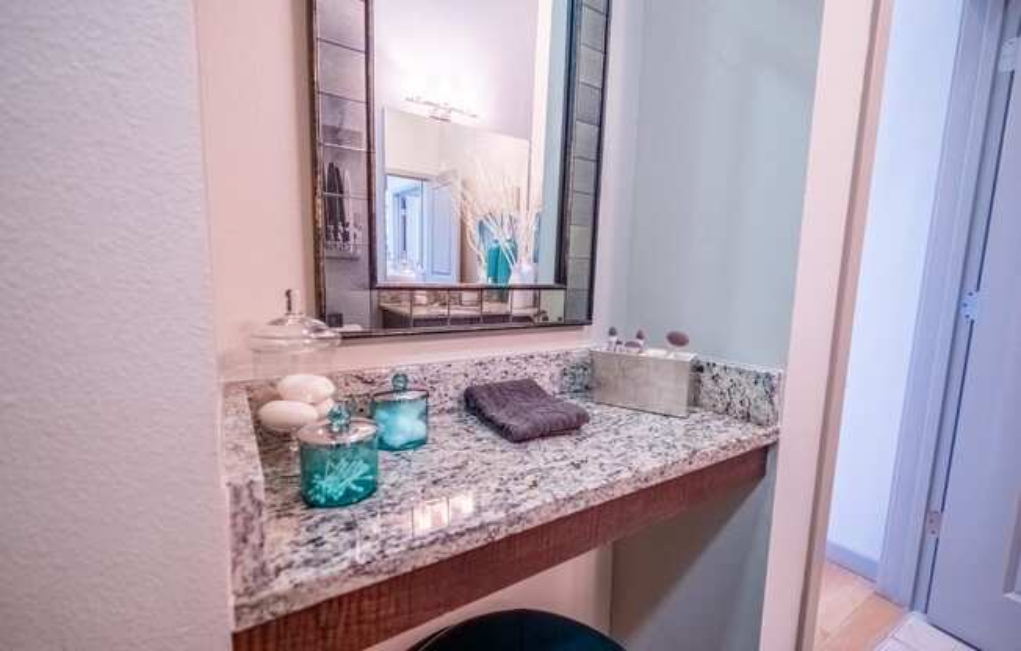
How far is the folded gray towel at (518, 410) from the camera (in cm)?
80.8
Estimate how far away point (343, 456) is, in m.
0.520
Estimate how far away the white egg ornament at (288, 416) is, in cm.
61.0
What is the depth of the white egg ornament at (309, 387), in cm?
63.7
